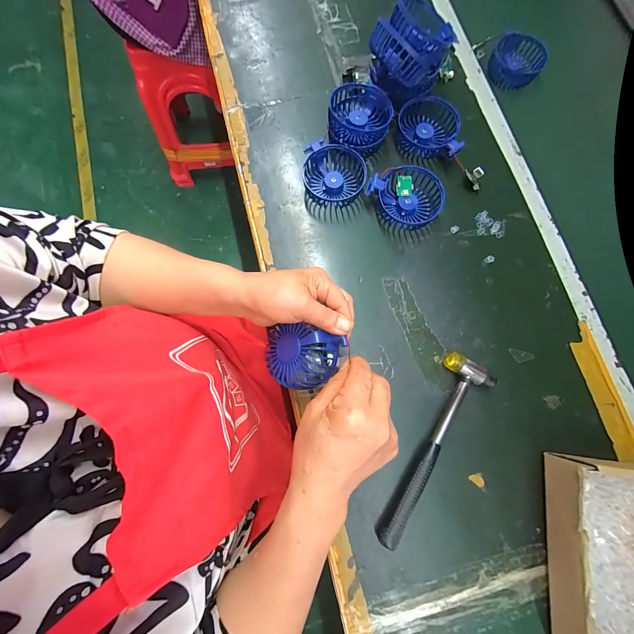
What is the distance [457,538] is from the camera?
1.112 feet

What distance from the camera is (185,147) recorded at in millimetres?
1009

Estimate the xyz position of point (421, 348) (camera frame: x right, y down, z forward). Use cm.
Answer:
(13.9, 4.2, 38.3)

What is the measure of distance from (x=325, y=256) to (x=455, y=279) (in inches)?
7.36

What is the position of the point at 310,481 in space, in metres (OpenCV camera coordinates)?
(-0.005, 0.132, 0.231)

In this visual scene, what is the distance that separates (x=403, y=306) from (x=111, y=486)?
35.3 centimetres

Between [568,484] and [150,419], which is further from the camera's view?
[568,484]

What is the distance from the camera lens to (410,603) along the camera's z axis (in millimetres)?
322

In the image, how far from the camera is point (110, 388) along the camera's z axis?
0.682 ft

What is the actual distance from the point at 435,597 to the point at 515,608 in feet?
0.289

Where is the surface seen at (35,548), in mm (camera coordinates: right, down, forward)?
(-161, 132, 165)

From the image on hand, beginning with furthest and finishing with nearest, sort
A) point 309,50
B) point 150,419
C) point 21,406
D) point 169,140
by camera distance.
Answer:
point 169,140 > point 309,50 > point 150,419 > point 21,406

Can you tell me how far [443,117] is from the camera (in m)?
0.433

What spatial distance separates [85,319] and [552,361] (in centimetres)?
51.6

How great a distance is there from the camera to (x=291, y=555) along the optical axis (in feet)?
0.742

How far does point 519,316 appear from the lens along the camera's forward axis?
38.9 cm

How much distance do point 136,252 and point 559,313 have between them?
528 mm

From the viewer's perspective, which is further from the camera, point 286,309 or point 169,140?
point 169,140

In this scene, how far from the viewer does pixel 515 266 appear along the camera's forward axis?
403mm

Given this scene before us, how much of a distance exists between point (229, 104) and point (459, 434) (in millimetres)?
583

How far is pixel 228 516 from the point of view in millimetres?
263

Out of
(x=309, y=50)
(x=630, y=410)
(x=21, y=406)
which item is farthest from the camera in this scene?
(x=309, y=50)

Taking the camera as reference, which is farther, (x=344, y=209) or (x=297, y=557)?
(x=344, y=209)
